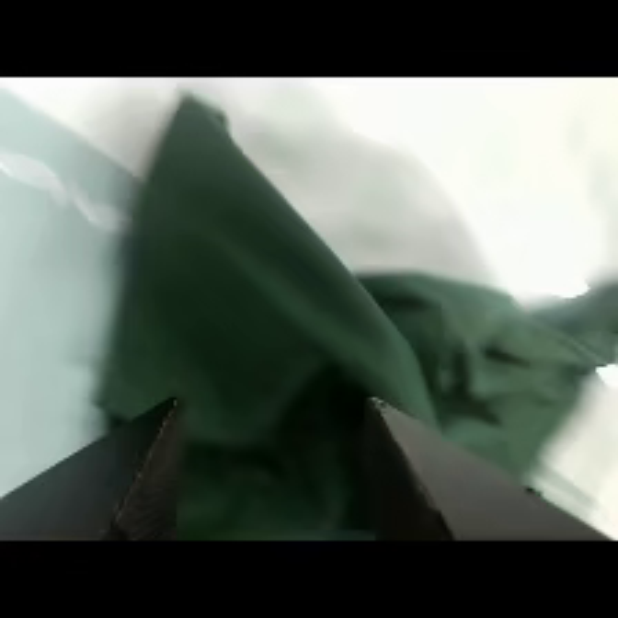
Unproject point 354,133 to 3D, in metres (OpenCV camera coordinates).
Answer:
(0.032, -0.089, 0.316)

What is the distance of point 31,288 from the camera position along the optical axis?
0.220 metres

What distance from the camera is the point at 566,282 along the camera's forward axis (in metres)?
0.541

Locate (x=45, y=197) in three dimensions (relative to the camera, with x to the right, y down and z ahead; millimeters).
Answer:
(-79, -40, 215)

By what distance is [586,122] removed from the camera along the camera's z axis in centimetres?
47.6

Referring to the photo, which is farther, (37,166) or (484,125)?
(484,125)

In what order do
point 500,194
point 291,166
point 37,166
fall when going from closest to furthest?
point 37,166, point 291,166, point 500,194

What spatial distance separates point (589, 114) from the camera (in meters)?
0.474

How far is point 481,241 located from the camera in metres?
0.427

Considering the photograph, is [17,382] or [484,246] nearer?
[17,382]

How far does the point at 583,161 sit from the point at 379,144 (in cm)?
23.9

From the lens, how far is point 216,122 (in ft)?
0.837

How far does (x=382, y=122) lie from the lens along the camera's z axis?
328 millimetres

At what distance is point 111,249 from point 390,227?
0.169m

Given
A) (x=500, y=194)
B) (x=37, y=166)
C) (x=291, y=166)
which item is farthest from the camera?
(x=500, y=194)

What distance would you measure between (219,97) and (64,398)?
127 mm

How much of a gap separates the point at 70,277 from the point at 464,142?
249mm

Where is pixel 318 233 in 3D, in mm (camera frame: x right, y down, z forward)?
(15, -42, 320)

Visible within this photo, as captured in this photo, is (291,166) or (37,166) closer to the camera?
(37,166)

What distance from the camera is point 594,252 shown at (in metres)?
0.562

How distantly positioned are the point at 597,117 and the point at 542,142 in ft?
0.248

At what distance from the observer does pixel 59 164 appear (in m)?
0.215

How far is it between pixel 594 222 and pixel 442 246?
0.217 m
